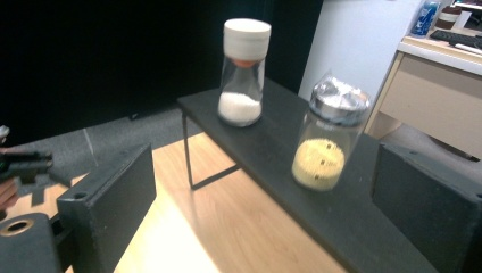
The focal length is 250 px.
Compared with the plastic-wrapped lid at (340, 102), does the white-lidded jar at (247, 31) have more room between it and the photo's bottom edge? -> yes
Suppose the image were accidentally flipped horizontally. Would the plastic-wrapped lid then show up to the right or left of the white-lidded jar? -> left
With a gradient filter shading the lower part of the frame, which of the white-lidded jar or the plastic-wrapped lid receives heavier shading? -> the plastic-wrapped lid
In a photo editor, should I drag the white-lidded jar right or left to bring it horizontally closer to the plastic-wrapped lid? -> right
